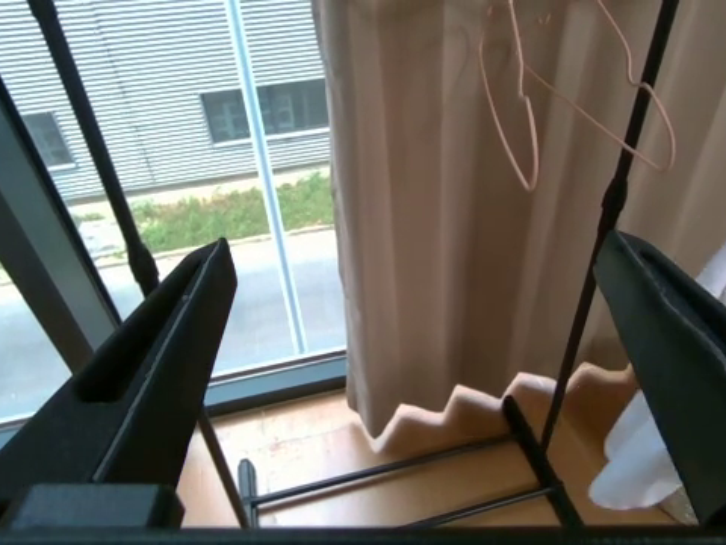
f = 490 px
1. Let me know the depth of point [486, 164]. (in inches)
roughly 38.1in
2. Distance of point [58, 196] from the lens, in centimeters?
roughly 108.0cm
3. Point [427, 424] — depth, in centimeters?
roughly 143.7cm
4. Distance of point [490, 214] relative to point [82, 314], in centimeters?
roughly 92.6cm
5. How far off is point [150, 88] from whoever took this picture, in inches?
roughly 40.2in
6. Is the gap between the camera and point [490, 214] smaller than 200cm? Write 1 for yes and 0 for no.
1
